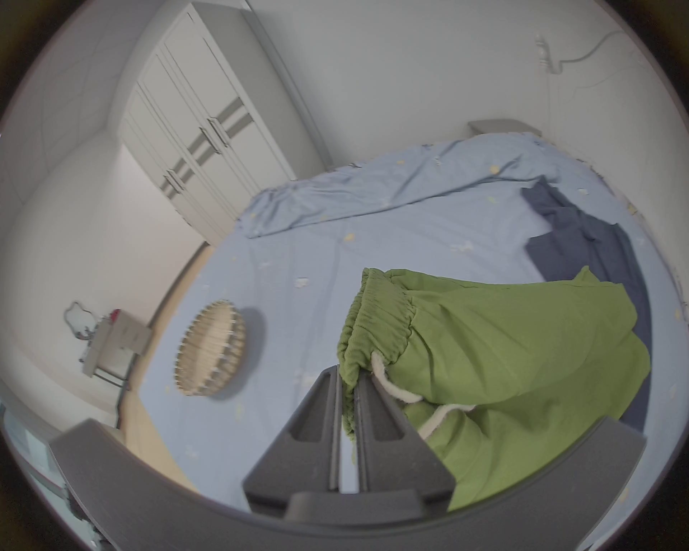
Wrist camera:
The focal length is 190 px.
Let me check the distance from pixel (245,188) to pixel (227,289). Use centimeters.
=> About 97.3cm.
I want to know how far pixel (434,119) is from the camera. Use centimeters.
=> About 100.3cm.
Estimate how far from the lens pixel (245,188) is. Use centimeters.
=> About 124.7cm.
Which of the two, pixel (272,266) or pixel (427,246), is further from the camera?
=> Pixel (272,266).
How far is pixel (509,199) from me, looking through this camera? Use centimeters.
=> About 38.8cm.
